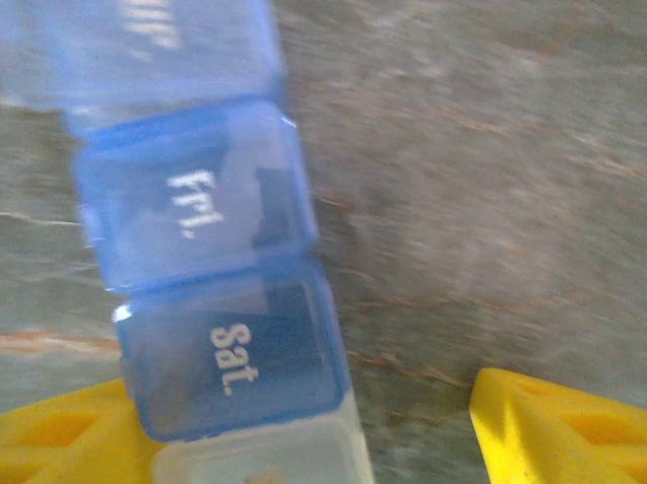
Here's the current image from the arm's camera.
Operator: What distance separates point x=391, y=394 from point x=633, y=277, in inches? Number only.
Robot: 2.4
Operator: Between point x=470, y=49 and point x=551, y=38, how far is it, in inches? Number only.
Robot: 0.7
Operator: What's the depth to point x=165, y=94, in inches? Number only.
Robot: 3.1
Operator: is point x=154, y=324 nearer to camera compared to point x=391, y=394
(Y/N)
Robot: Y
